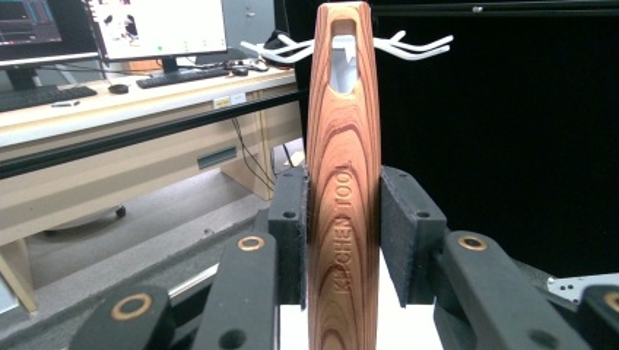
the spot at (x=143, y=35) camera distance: 5.0 feet.
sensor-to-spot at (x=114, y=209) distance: 5.9 feet.
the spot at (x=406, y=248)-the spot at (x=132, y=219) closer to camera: The spot at (x=406, y=248).
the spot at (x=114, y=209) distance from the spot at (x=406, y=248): 6.8 feet.
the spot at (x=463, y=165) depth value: 3.0 feet.
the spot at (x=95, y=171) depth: 4.1 feet.
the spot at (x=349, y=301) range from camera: 0.3 feet.
